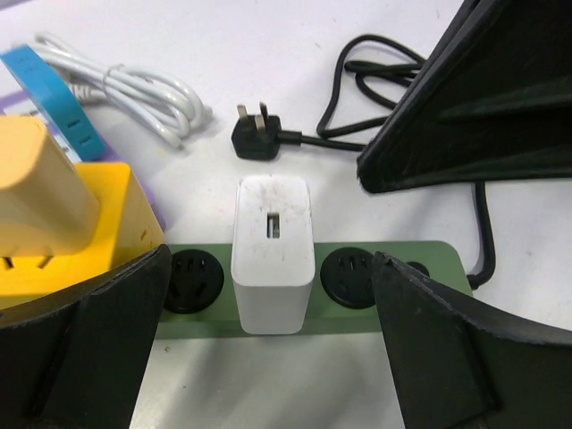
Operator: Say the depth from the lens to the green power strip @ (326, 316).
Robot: 18.0 cm
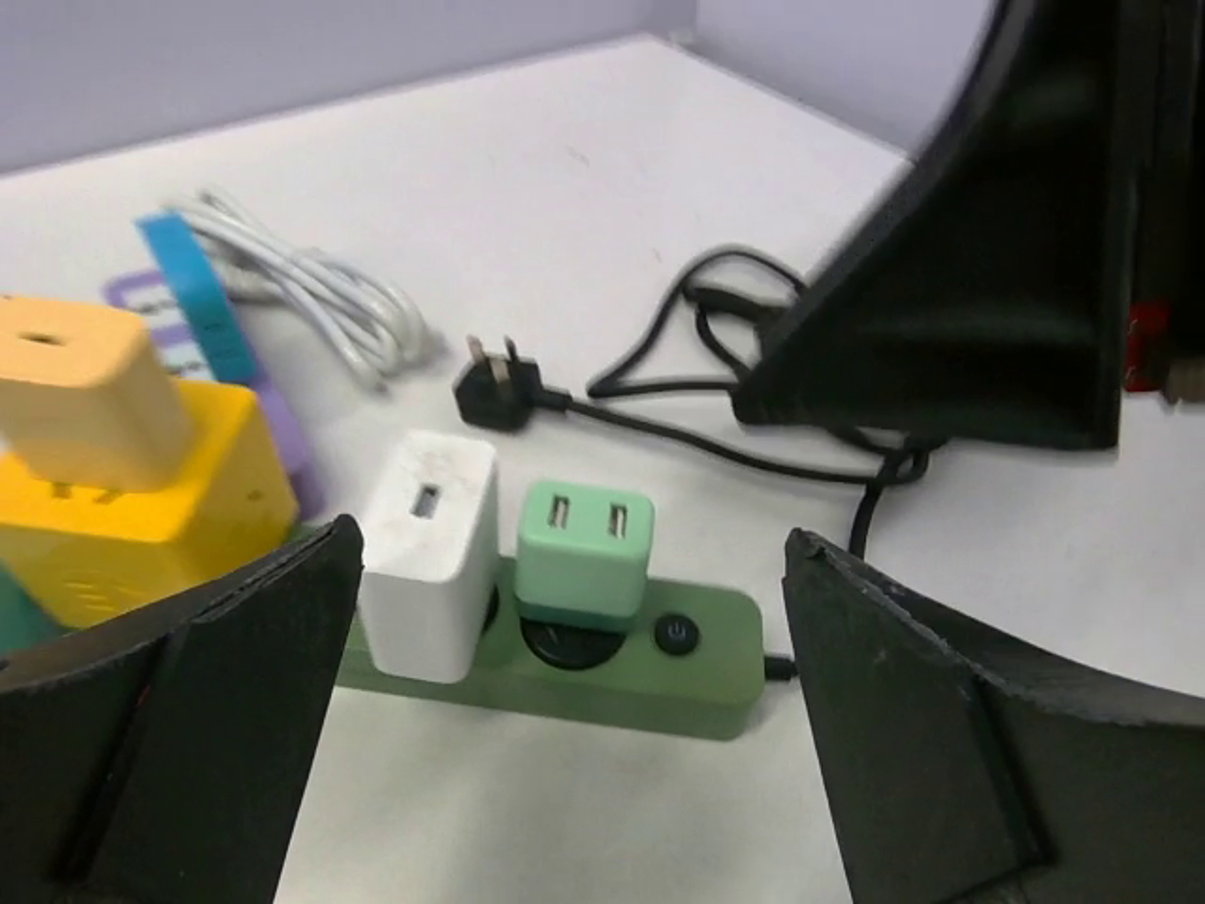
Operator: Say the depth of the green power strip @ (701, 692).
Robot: 24.1 cm
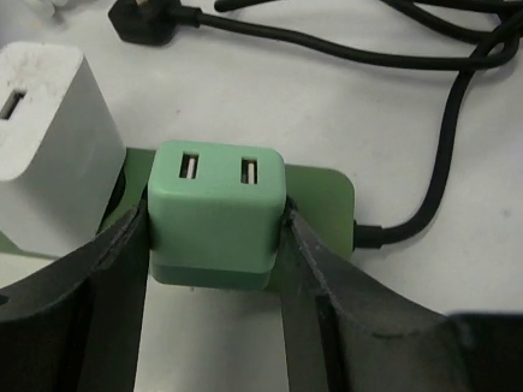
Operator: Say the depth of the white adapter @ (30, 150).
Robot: 13.4 cm
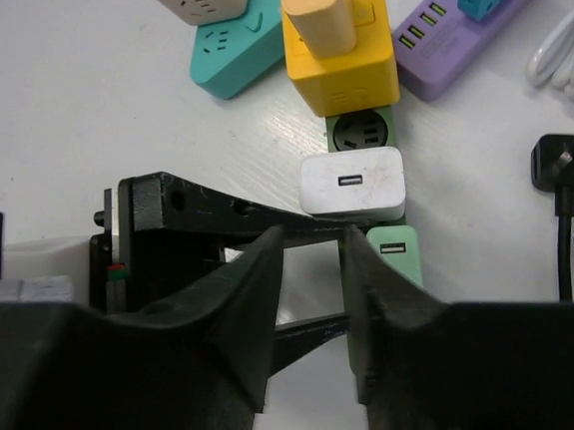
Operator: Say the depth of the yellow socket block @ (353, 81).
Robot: 22.3 cm
